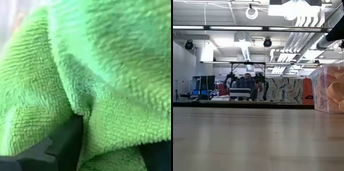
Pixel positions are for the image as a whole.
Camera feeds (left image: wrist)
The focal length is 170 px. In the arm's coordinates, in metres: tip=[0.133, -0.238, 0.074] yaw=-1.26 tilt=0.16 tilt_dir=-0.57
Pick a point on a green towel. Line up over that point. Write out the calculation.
Green towel: at (137, 77)
Spot straight below the gripper: (111, 123)
Offset right in the picture: about 0.006 m
Offset up in the picture: about 0.034 m
Picture right, in the arm's axes = (cos(yaw), sin(yaw)) = (cos(-1.26), sin(-1.26)) = (0.306, -0.952)
Picture up, in the arm's axes = (-sin(yaw), cos(yaw)) = (0.952, 0.306)
Move = offset right * picture right + offset up * picture up = 0.006 * (0.306, -0.952) + 0.034 * (0.952, 0.306) = (0.034, 0.005) m
Target = tip + move = (0.133, -0.238) + (0.034, 0.005) = (0.167, -0.233) m
Length of the move = sqrt(0.034^2 + 0.005^2) = 0.034 m
Already lined up (within 0.02 m)? 0.034 >= 0.02, so no
